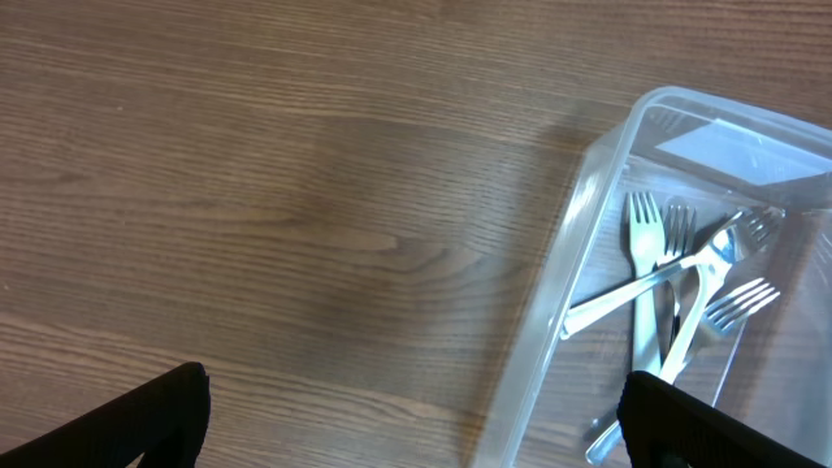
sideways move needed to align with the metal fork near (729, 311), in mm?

Right 241 millimeters.

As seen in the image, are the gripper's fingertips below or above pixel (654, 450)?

Above.

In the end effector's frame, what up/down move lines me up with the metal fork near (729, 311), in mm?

Down 123 millimeters.

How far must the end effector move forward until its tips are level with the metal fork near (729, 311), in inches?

7.7 inches.

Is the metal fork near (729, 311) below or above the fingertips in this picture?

Above.

